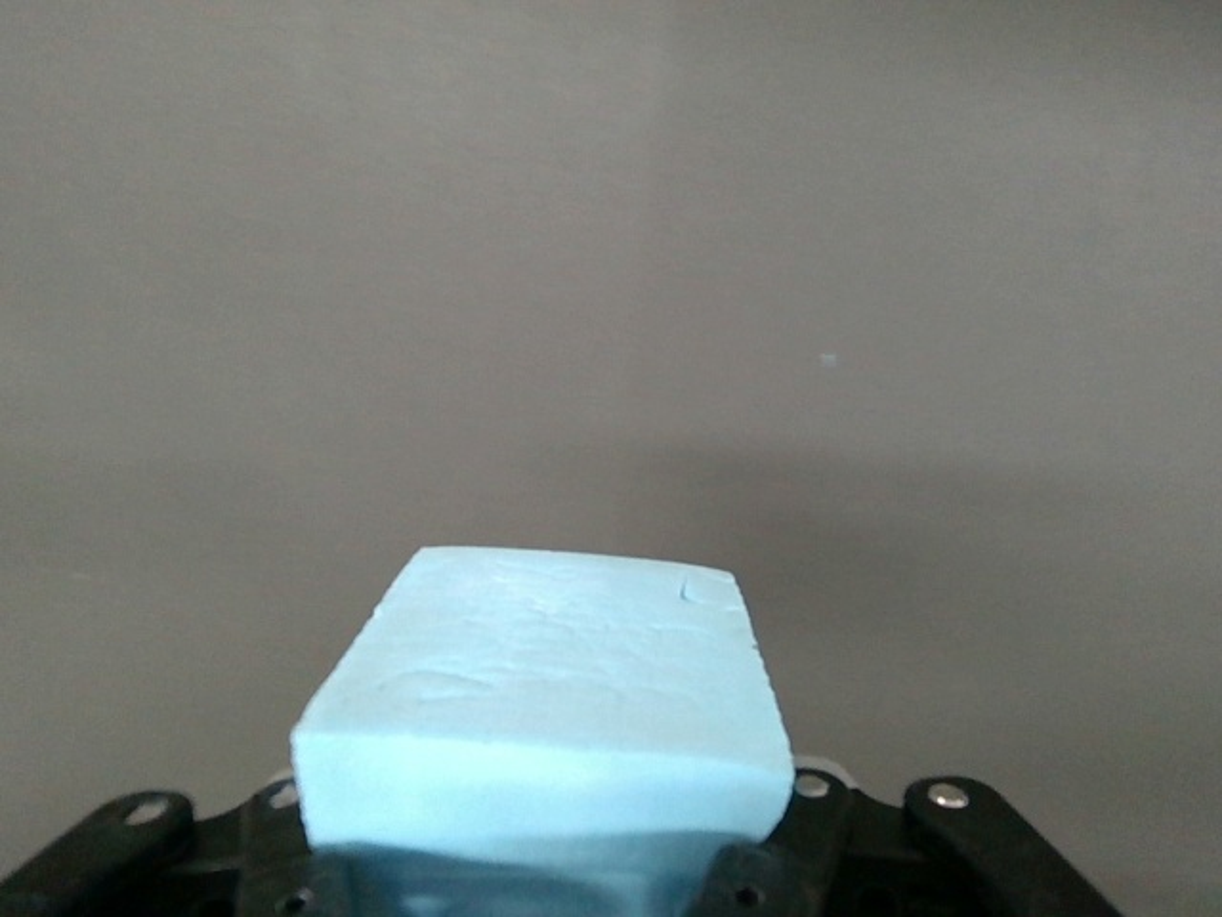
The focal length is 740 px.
1. How wide is the small light sky-blue foam cube from the gripper's point of view?
a. 207 millimetres b. 65 millimetres c. 116 millimetres
b.
